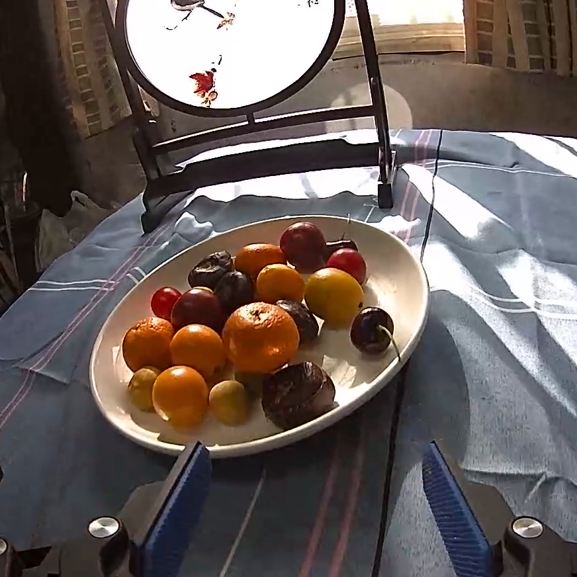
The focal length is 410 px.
Vertical direction of the white plate near (398, 288) from the dark fruit near (299, 393) in the frame: up
If the robot picked up the white plate near (398, 288), it would carry it to the dark fruit near (299, 393) by moving it to the left in the frame.
direction to move the white plate near (398, 288) to reach the orange near (262, 336), left or right: left
